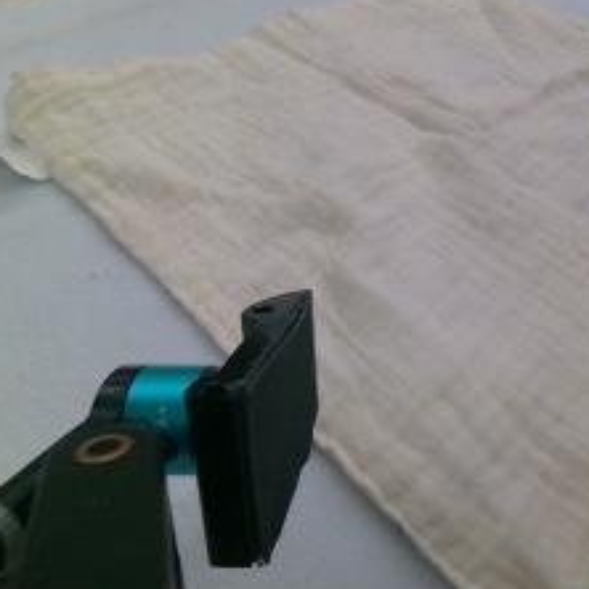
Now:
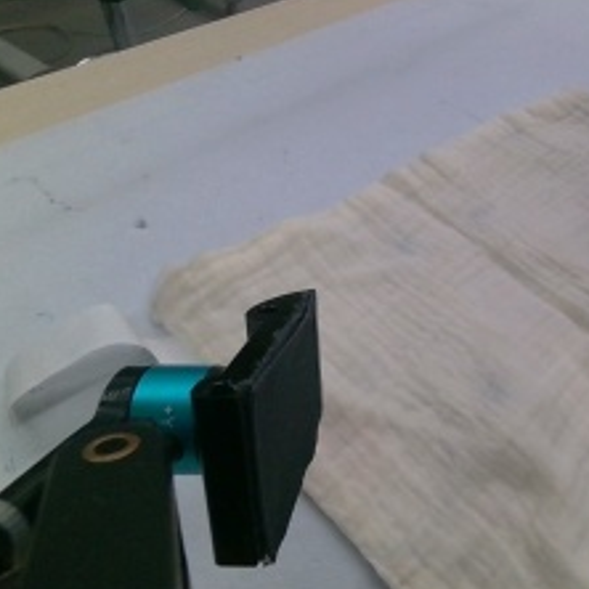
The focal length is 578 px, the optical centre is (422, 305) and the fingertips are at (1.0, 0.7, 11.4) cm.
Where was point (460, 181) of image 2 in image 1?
[324, 32]
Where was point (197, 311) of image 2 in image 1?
[40, 112]
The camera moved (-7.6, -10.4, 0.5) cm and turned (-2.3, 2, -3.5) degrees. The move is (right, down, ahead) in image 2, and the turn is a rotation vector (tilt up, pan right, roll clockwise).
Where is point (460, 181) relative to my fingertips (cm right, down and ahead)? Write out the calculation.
Same point in image 1: (324, 32)
Lens distortion: small
With the camera's turn undone = (324, 32) rotated by (2.3, -2, 3.5) degrees = (319, -5)
Parallax in y = -5 - 181 = -186 px
Pixels from centre = -5 - 305 = -310 px
Depth = (focal length · move down - pixels from centre · move ahead) / parallax = (578 · (-10.4) - (-310) · 0.5) / (-186) = (-6011.2 - (-155)) / (-186) = -5856.2 / (-186) = 31.5 cm
Right of the camera = (x - centre x) · depth / focal length = (460 - 422) · 31.5 / 578 = 2.1 cm
Down from the camera = (y - centre y) · depth / focal length = (181 - 305) · 31.5 / 578 = -6.8 cm
From the fingertips = (right, down, depth) - fingertips = (2.1, -6.8, 31.5) - (1.0, 0.7, 11.4) = (1.1, -7.5, 20.1) cm
Between the fingers? no
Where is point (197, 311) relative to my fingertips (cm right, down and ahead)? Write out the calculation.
Same point in image 1: (40, 112)
Lens distortion: small
With the camera's turn undone = (40, 112) rotated by (2.3, -2, 3.5) degrees = (18, 56)
Parallax in y = 56 - 311 = -255 px
Pixels from centre = 56 - 305 = -249 px
Depth = (focal length · move down - pixels from centre · move ahead) / parallax = (578 · (-10.4) - (-249) · 0.5) / (-255) = (-6011.2 - (-124.5)) / (-255) = -5886.7 / (-255) = 23.1 cm
Right of the camera = (x - centre x) · depth / focal length = (197 - 422) · 23.1 / 578 = -9.0 cm
Down from the camera = (y - centre y) · depth / focal length = (311 - 305) · 23.1 / 578 = 0.2 cm
From the fingertips = (right, down, depth) - fingertips = (-9.0, 0.2, 23.1) - (1.0, 0.7, 11.4) = (-10.0, -0.5, 11.7) cm
Between the fingers? no
